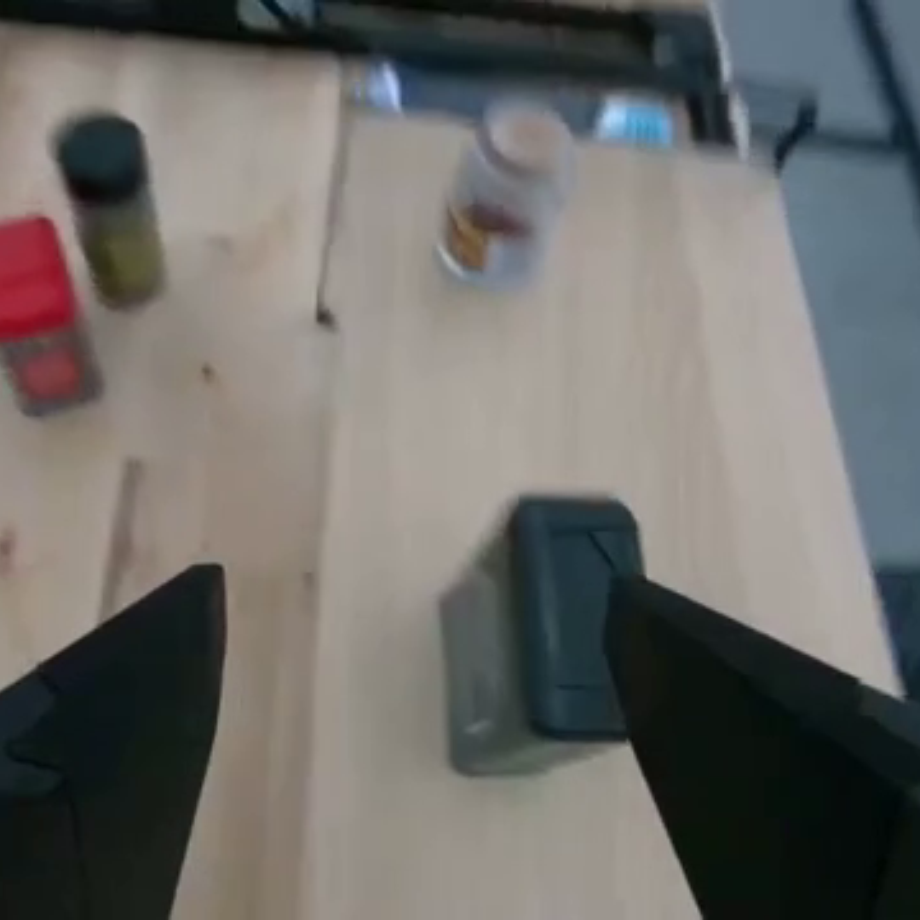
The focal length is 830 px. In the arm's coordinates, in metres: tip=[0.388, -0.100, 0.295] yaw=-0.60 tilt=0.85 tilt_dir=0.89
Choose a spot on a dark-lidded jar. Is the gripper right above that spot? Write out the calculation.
Dark-lidded jar: at (98, 141)
Spot straight below the gripper: (333, 773)
Error right in the image ≈ -0.113 m
Error up in the image ≈ 0.286 m
Image right, in the arm's axes = (cos(yaw), sin(yaw)) = (cos(-0.60), sin(-0.60)) = (0.825, -0.565)
Image up, in the arm's axes = (-sin(yaw), cos(yaw)) = (0.565, 0.825)
Move = error right × image right + error up × image up = -0.113 × (0.825, -0.565) + 0.286 × (0.565, 0.825) = (0.068, 0.300) m
Goal = tip + move = (0.388, -0.100) + (0.068, 0.300) = (0.456, 0.200) m
Distance to move = √(0.068² + 0.300²) = 0.308 m
Lined up (within 0.02 m)? 0.308 ≥ 0.02, so no
